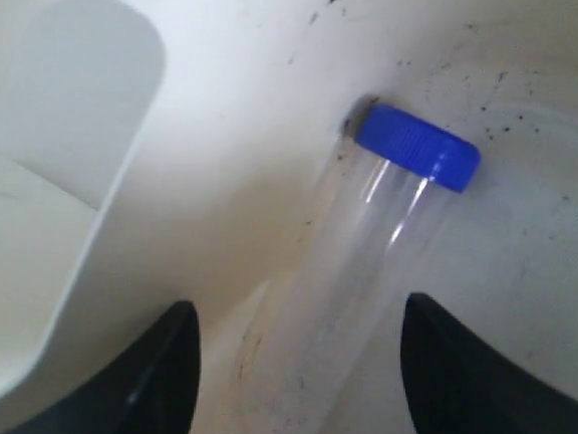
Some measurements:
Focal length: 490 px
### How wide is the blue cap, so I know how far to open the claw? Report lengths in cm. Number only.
1.3

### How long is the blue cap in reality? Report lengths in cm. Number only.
3.4

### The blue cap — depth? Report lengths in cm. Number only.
13.3

